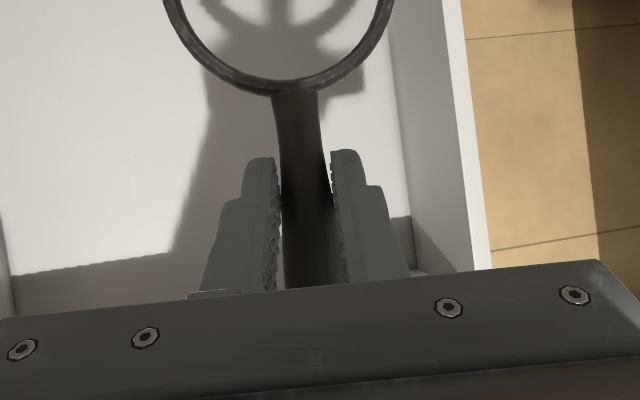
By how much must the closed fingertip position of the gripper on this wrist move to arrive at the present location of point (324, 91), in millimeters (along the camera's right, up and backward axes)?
(10, 82, -194)

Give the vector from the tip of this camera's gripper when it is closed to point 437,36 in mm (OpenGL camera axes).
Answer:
(82, 97, -112)

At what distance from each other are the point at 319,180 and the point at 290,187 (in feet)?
0.036

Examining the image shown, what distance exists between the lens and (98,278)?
0.334m

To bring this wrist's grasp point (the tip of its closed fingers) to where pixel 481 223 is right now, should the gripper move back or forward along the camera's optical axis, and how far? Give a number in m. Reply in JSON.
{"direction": "forward", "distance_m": 0.106}

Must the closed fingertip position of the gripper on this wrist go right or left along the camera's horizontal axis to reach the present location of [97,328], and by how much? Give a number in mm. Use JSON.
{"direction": "left", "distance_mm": 33}

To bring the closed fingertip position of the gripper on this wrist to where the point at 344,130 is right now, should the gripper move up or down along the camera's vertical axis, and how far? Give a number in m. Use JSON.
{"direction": "up", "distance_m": 0.050}

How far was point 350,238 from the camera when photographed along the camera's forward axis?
0.364 ft

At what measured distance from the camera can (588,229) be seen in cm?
84.3

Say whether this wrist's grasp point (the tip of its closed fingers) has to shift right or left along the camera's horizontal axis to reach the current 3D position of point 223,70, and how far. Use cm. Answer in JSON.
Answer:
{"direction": "left", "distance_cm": 2.8}

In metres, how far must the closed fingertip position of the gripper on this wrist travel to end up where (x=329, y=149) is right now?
0.199

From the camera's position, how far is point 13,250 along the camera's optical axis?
325mm

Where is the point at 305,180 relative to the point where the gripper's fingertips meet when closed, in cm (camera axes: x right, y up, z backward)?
(0.1, -0.2, 0.8)

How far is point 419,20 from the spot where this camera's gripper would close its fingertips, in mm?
194

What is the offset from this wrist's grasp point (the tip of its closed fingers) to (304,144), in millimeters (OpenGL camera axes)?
(0, 11, 9)

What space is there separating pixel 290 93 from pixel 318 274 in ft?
0.217

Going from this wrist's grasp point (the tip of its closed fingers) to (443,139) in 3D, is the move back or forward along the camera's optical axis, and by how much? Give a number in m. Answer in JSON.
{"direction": "forward", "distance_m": 0.125}

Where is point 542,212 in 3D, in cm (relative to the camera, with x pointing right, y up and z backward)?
(43.1, -2.4, -82.8)

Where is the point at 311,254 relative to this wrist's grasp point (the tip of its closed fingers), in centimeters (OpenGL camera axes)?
(0.3, -2.9, 0.7)
